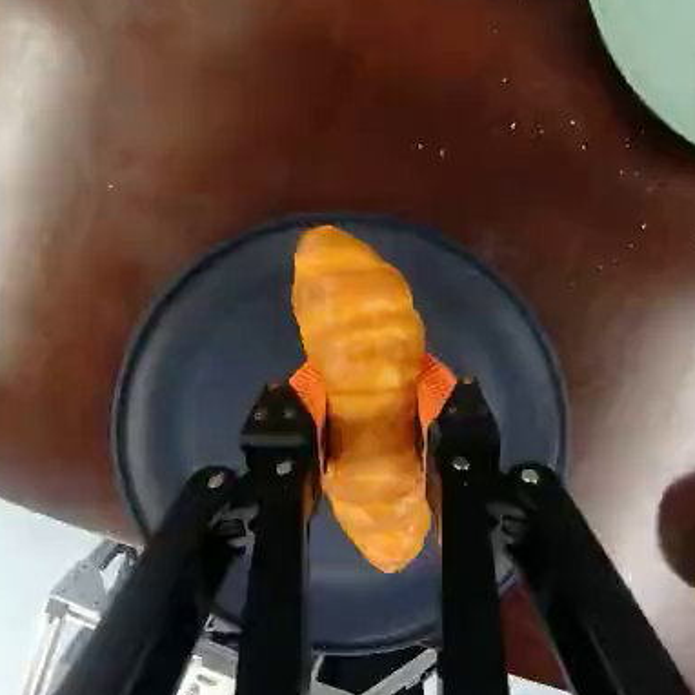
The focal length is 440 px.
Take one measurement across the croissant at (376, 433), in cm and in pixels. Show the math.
True size ≈ 12.9 cm
Edges: (344, 234), (399, 568)
Size in pixels = √((399 − 344)² + (568 − 234)²) = 338 px
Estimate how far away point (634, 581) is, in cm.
27.1
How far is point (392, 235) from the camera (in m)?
0.234
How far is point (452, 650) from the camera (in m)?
0.085
